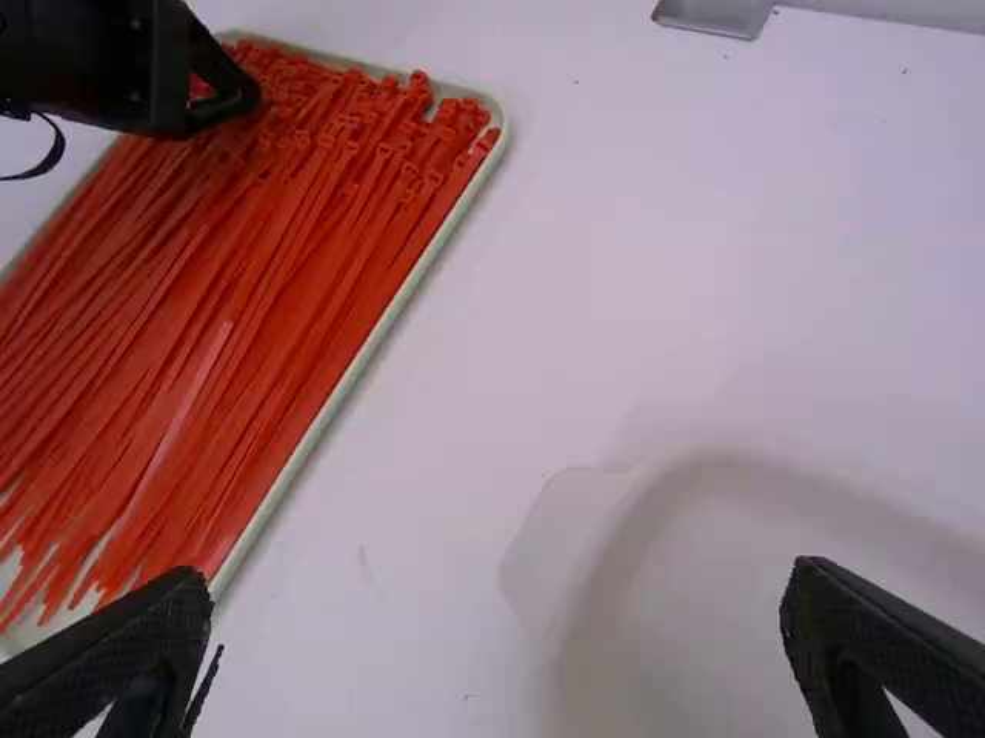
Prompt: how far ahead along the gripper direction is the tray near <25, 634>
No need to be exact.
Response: The forward distance from the fingertips along the approach axis to the tray near <25, 634> is 135 millimetres.

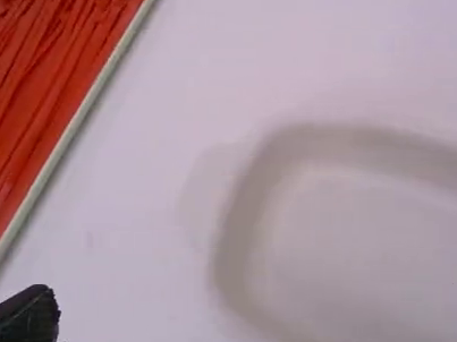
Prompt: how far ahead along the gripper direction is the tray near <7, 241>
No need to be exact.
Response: The forward distance from the fingertips along the approach axis to the tray near <7, 241> is 166 millimetres.

